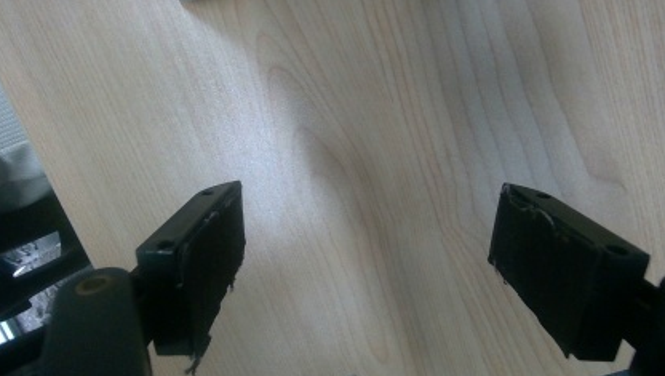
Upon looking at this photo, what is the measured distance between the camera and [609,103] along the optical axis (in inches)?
5.97

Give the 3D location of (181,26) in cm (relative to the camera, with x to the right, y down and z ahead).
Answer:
(-6.8, -7.3, 15.5)

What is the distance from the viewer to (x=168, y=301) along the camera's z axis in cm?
6.7

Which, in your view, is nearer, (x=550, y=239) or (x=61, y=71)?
(x=550, y=239)

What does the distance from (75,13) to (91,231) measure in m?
0.10

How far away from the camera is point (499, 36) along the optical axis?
14.9 cm

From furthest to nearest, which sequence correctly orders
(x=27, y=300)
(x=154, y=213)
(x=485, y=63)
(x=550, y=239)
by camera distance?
(x=27, y=300) → (x=154, y=213) → (x=485, y=63) → (x=550, y=239)

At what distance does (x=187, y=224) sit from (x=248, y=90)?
101mm

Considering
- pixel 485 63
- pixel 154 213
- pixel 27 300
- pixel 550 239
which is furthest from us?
pixel 27 300

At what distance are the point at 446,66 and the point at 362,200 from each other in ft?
0.23

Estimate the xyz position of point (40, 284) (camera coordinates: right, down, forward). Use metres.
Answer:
(-0.289, 0.095, 0.342)

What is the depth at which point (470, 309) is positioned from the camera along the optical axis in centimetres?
17.3

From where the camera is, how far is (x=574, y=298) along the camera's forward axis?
0.07 m

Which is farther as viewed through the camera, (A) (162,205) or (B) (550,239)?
(A) (162,205)

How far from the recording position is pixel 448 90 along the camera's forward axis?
0.15 meters

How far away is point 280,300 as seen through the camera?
17.7cm

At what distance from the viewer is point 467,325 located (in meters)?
0.17

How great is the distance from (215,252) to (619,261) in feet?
0.27

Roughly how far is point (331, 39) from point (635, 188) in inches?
6.06

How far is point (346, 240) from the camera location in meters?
0.17

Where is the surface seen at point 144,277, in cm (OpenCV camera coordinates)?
(-3.5, 1.7, 6.5)

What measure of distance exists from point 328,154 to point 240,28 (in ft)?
0.22

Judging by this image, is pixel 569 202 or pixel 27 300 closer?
pixel 569 202
